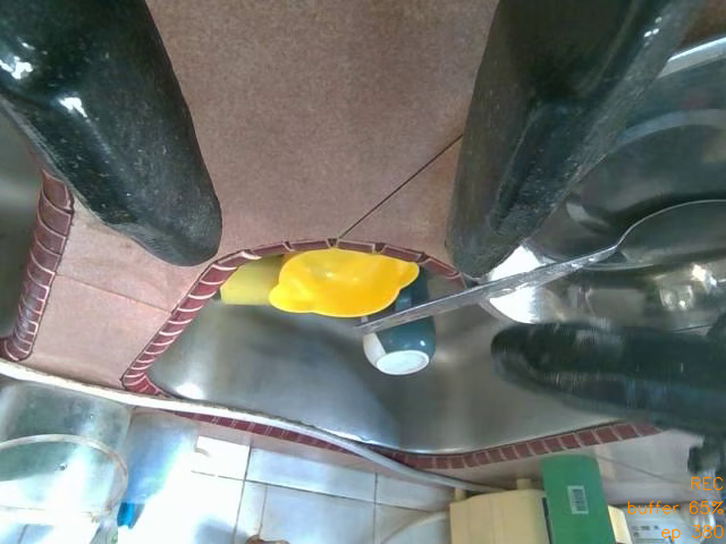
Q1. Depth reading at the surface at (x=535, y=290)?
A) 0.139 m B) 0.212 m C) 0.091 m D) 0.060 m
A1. B

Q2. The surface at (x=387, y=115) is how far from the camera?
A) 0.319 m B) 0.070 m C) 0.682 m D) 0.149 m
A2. D

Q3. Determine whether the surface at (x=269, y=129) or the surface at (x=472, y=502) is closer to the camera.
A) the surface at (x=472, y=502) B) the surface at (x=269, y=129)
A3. B

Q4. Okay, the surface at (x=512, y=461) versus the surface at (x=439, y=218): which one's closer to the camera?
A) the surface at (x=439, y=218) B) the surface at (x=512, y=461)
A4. A

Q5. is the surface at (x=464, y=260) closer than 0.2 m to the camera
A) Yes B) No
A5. A

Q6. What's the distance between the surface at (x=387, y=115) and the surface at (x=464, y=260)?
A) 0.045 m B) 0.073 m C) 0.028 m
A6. B

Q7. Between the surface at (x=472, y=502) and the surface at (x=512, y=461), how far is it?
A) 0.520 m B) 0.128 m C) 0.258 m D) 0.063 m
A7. B

